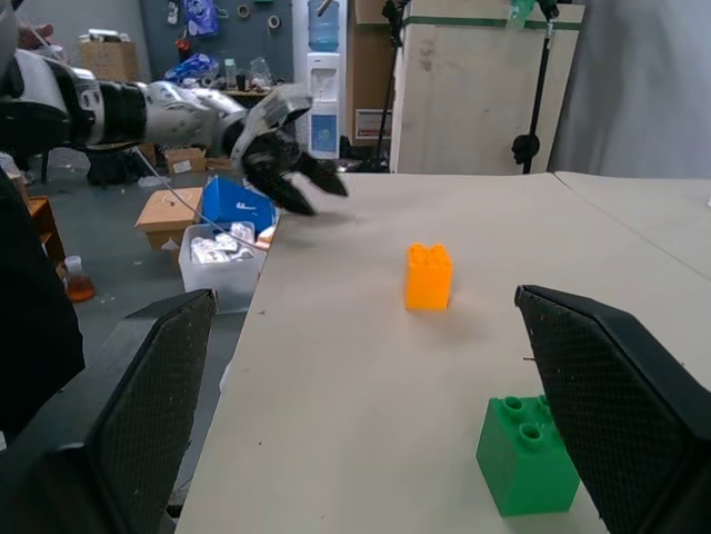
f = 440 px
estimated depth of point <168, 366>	7.5 centimeters.
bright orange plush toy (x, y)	Not in view.
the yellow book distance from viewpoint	Not in this picture.
